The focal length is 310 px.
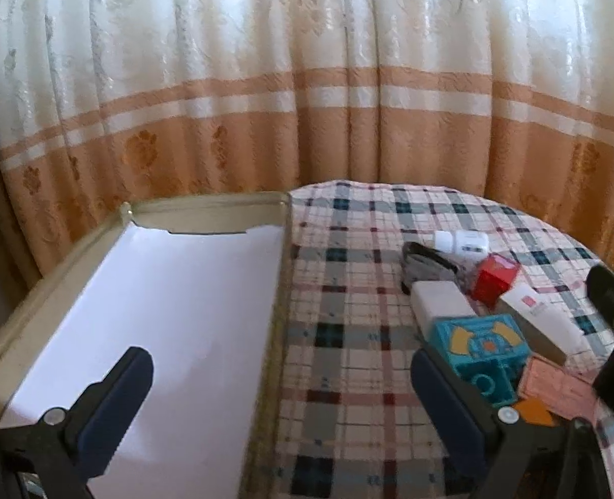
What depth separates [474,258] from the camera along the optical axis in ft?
0.848

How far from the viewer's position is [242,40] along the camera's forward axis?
18.04 inches

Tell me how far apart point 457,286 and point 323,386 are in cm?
14.0

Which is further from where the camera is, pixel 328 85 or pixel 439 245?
pixel 328 85

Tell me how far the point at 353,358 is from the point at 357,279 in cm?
8.8

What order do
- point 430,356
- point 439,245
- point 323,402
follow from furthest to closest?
point 439,245
point 323,402
point 430,356

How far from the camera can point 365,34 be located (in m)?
0.383

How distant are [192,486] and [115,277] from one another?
0.696 ft

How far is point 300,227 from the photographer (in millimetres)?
355

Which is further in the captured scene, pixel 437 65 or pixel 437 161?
pixel 437 161

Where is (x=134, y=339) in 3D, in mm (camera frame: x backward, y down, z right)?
(-198, 67, -127)

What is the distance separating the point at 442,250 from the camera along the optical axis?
273 millimetres

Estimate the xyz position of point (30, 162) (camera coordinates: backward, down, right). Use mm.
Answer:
(-543, -238, -706)

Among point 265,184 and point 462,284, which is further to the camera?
point 265,184

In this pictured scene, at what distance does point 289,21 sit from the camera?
1.281ft

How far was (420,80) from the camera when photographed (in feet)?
1.326

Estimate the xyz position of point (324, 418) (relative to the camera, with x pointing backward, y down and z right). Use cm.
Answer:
(-16.4, 9.9, 1.2)

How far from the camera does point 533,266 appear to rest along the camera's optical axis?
277 mm

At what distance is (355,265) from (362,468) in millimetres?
190

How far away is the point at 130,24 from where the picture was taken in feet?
1.317

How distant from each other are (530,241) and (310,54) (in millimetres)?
411

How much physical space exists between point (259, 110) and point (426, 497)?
547 millimetres

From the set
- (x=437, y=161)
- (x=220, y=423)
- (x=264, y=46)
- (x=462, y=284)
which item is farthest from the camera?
(x=437, y=161)
